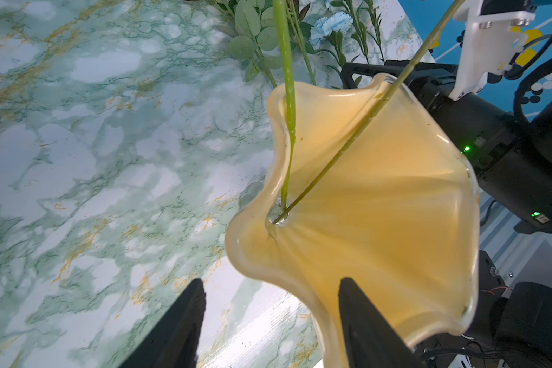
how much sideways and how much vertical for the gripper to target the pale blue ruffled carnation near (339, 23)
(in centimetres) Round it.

right: 11 centimeters; up: 10 centimeters

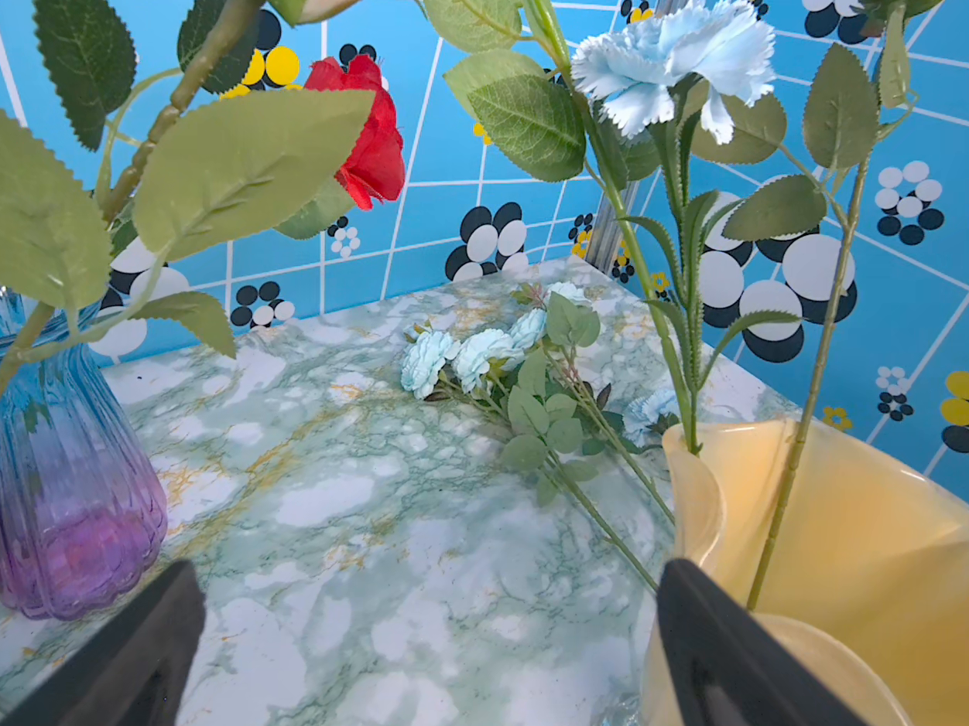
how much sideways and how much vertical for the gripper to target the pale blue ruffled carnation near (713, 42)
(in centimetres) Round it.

right: 10 centimeters; up: 8 centimeters

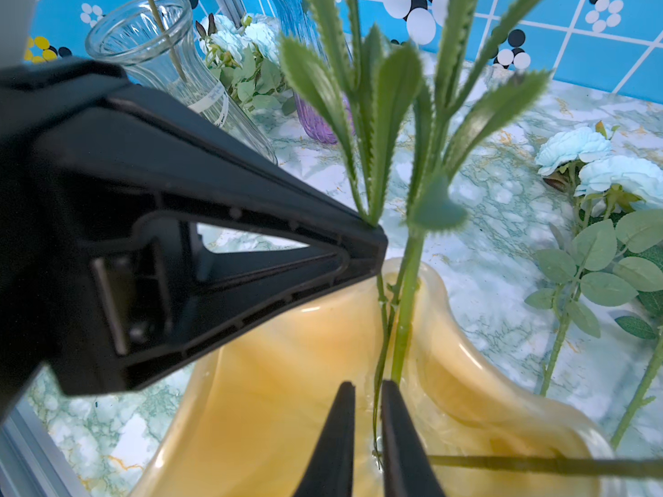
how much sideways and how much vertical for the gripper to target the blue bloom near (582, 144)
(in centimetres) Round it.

right: 25 centimeters; up: 1 centimeter

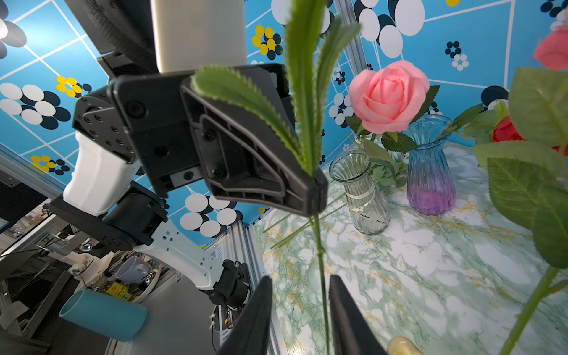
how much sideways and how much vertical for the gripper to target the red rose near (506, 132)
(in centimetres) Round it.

right: 23 centimeters; up: 3 centimeters

